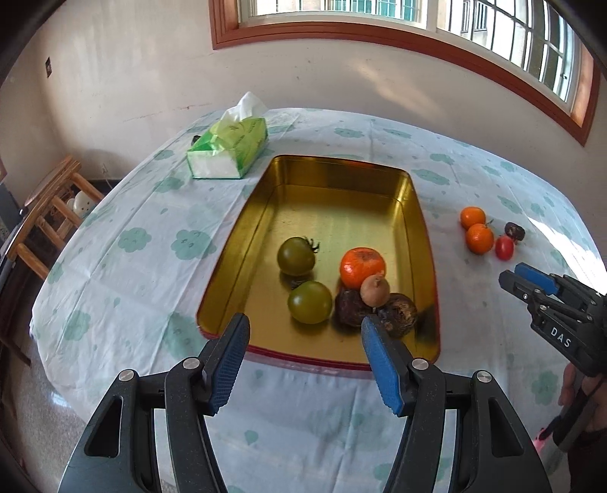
**Question:** Find the true width of the tomato located at (310, 302). Answer in metres. Round it. Just the number.
**Answer:** 0.04

**Question:** The tomato located at (310, 302) from the large orange mandarin located at (361, 262), distance? Answer in metres. Round it. Just the number.
**Answer:** 0.06

**Question:** If I'm looking through this camera, how far away is the large orange mandarin located at (361, 262)? Answer in metres. Round it. Just the number.
**Answer:** 0.20

